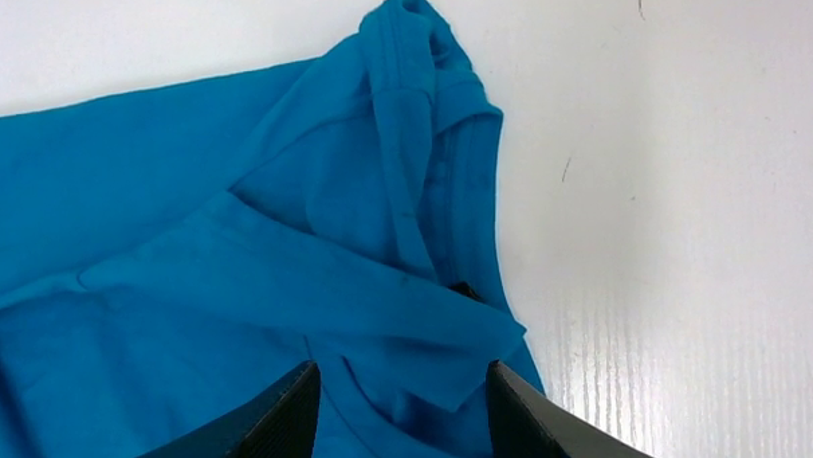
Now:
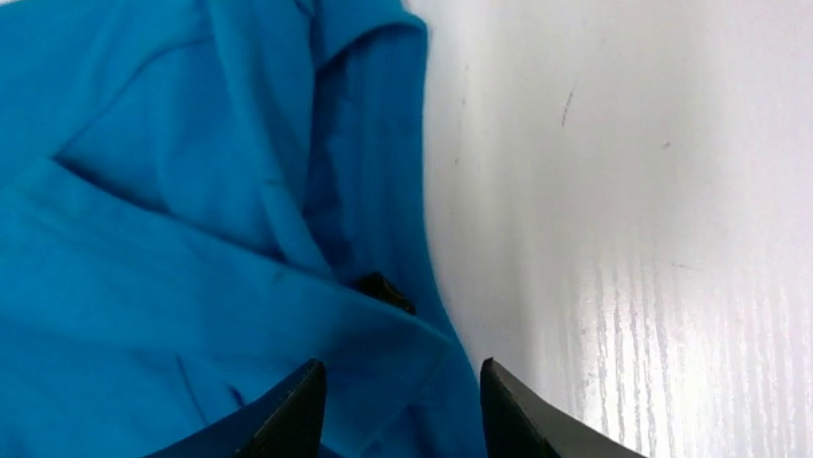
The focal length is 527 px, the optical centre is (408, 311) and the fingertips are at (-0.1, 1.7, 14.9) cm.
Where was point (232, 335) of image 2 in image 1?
[362, 318]
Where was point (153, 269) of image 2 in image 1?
[306, 271]
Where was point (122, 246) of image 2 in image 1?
[283, 254]
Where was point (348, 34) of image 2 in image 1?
[453, 118]
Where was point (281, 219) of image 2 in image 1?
[407, 240]
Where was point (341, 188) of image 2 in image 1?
[435, 222]
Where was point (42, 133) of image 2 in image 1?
[216, 173]
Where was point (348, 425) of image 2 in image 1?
[446, 387]
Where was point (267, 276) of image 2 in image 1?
[395, 279]
